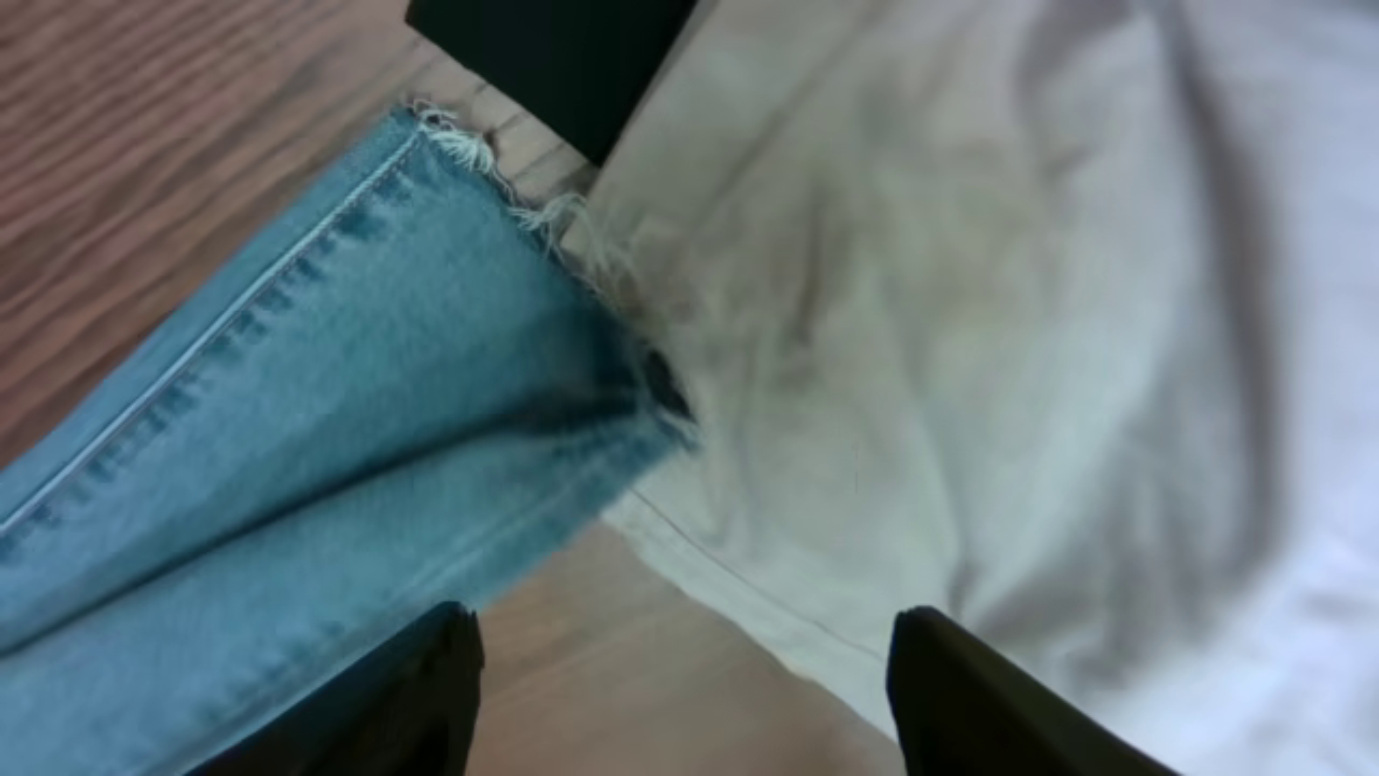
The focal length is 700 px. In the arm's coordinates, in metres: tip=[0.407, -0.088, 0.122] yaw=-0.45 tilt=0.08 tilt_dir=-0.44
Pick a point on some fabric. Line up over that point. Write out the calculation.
Fabric: at (983, 240)
Spot straight below the gripper: (653, 336)
Offset right in the image ≈ 0.082 m
Offset up in the image ≈ 0.032 m
Image right, in the arm's axes = (cos(yaw), sin(yaw)) = (cos(-0.45), sin(-0.45)) = (0.900, -0.435)
Image up, in the arm's axes = (-sin(yaw), cos(yaw)) = (0.435, 0.900)
Move = offset right · image right + offset up · image up = 0.082 · (0.900, -0.435) + 0.032 · (0.435, 0.900) = (0.088, -0.007) m
Goal = tip + move = (0.407, -0.088) + (0.088, -0.007) = (0.495, -0.095) m
Length of the move = √(0.088² + (-0.007)²) = 0.088 m
Lined up already (within 0.02 m)? 0.088 ≥ 0.02, so no
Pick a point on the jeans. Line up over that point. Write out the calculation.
Jeans: at (375, 421)
Spot straight below the gripper: (653, 336)
Offset right in the image ≈ -0.084 m
Offset up in the image ≈ -0.028 m
Image right, in the arm's axes = (cos(yaw), sin(yaw)) = (cos(-0.45), sin(-0.45)) = (0.900, -0.435)
Image up, in the arm's axes = (-sin(yaw), cos(yaw)) = (0.435, 0.900)
Move = offset right · image right + offset up · image up = -0.084 · (0.900, -0.435) + (-0.028) · (0.435, 0.900) = (-0.088, 0.011) m
Goal = tip + move = (0.407, -0.088) + (-0.088, 0.011) = (0.319, -0.077) m
Length of the move = √((-0.088)² + 0.011²) = 0.089 m
Lined up already (within 0.02 m)? 0.089 ≥ 0.02, so no
